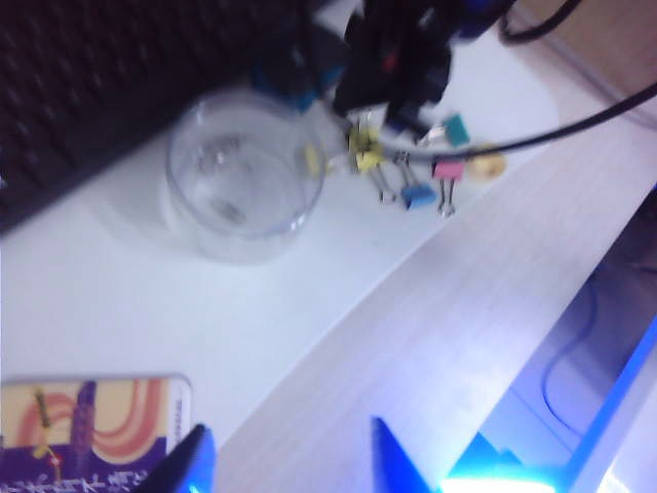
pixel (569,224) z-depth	19.8 in
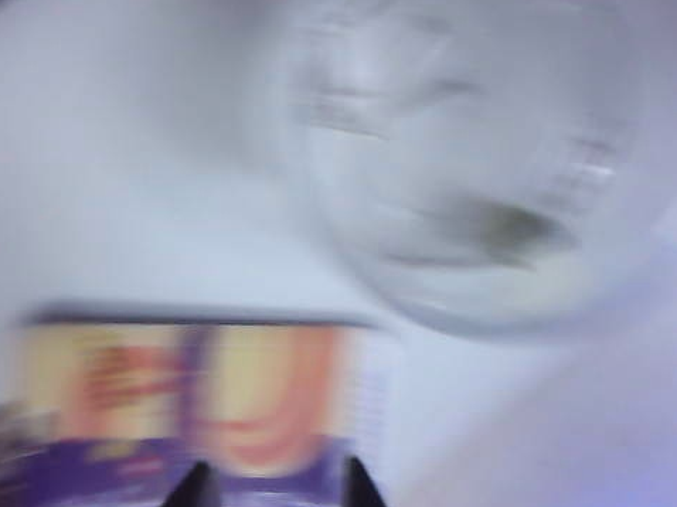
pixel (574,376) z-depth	9.3 in
